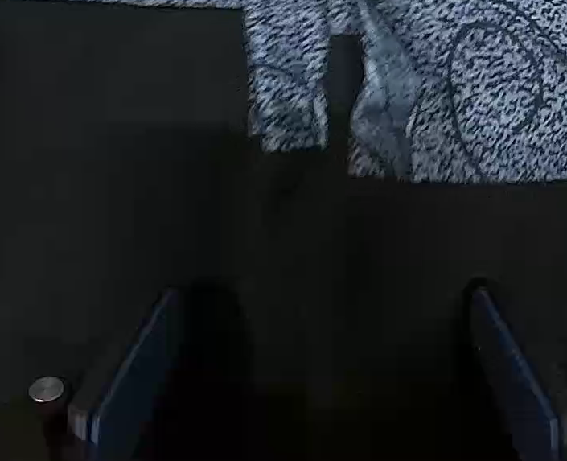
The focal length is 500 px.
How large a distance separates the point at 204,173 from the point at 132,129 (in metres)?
0.024

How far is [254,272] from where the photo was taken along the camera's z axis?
128mm

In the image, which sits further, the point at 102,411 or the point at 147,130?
the point at 147,130

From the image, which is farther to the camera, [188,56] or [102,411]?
[188,56]

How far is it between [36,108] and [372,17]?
0.102 metres

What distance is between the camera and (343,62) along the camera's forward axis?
0.437 feet

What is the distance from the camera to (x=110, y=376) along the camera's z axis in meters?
0.087

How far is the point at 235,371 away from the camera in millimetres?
123

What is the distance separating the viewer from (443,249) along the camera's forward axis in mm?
127

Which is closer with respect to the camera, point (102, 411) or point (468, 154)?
point (102, 411)

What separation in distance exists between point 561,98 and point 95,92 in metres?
0.135

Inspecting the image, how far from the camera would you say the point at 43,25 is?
5.23 inches

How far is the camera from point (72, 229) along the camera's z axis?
0.131 m

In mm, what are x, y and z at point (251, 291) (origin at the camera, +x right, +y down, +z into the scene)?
(-8, 16, 126)

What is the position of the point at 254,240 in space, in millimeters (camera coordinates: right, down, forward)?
(-7, 3, 130)

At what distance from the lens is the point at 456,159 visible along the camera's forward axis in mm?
129

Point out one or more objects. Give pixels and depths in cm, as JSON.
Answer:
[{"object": "grey leaf-print panel", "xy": [545, 85], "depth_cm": 12.5}]
